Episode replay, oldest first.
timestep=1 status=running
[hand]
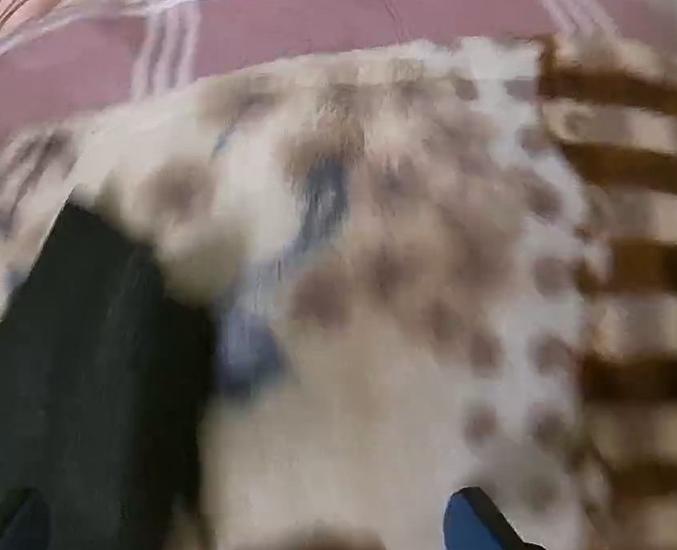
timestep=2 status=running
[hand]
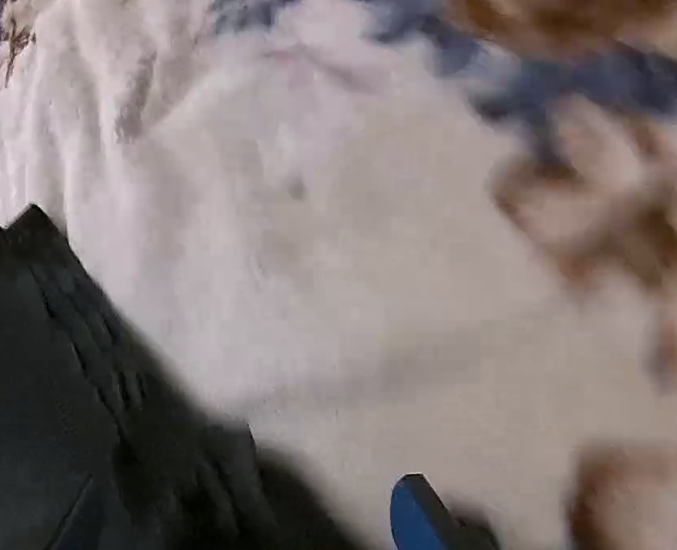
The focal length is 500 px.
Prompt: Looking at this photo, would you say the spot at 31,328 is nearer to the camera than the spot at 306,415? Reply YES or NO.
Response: NO.

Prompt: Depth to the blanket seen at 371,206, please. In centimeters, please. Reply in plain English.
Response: The camera is separated from the blanket seen at 371,206 by 15.3cm.

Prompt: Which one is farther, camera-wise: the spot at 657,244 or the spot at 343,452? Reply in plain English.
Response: In this photo, of the spot at 657,244 and the spot at 343,452, the more distant one is the spot at 343,452.

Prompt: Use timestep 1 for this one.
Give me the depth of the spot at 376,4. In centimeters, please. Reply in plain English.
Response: The camera sees the spot at 376,4 at a depth of 21.5cm.

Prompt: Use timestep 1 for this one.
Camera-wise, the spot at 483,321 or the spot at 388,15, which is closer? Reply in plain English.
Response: Weighing the spot at 483,321 against the spot at 388,15 for camera distance, the nearer is the spot at 483,321.

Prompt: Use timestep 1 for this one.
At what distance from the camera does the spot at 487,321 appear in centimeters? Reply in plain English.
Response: The camera sees the spot at 487,321 at a depth of 15.5cm.

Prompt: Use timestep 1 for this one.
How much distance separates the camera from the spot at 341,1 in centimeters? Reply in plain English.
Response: From the lens, the spot at 341,1 is about 21.6cm away.

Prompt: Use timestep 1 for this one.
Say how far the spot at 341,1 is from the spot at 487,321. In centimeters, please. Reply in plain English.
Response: From the spot at 341,1 to the spot at 487,321 it is 16.3cm.

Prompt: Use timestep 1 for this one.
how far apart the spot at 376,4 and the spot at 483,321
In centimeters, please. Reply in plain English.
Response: A straight line from the spot at 376,4 to the spot at 483,321 would be 15.7cm long.

